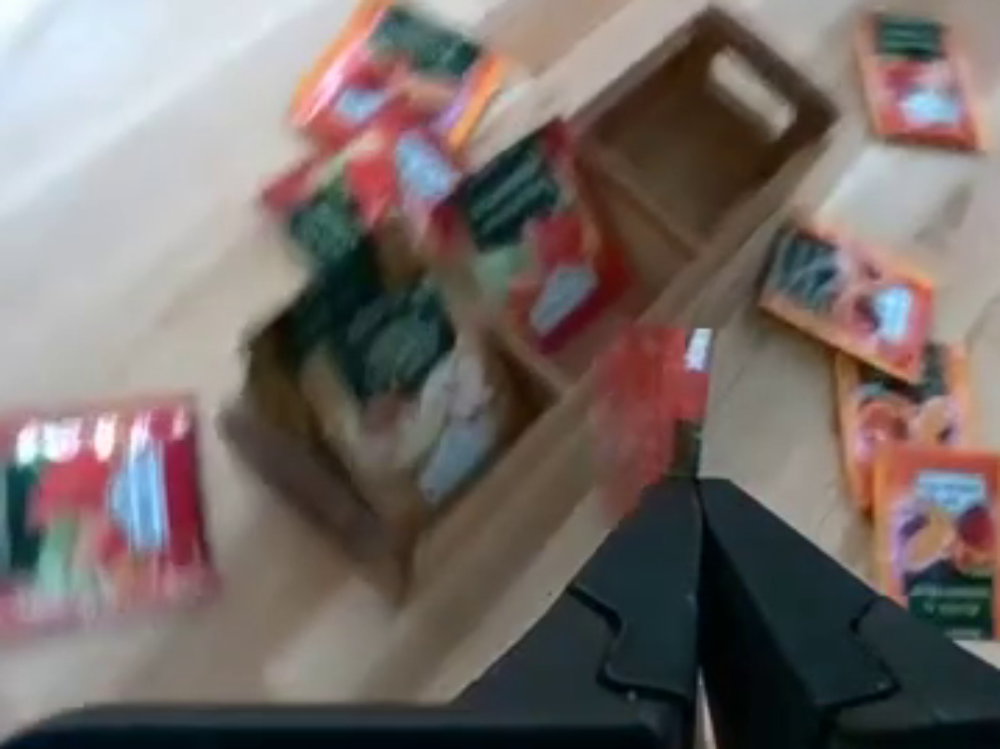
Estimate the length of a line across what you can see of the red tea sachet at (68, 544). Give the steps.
Real span: about 7.0 cm
Edges: (51, 411), (78, 621)
Span in pixels = sqrt((78 - 51)^2 + (621 - 411)^2) = 212 px
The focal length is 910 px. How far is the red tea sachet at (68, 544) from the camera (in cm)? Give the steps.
Distance from the camera = focal length * real span / span in pixels = 910 * 7.0 / 212 = 30.0 cm
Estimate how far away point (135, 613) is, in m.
0.283
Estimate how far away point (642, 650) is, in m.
0.065
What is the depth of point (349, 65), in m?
0.370
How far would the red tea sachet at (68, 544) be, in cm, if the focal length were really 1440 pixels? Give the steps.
Distance from the camera = focal length * real span / span in pixels = 1440 * 7.0 / 212 = 47.5 cm
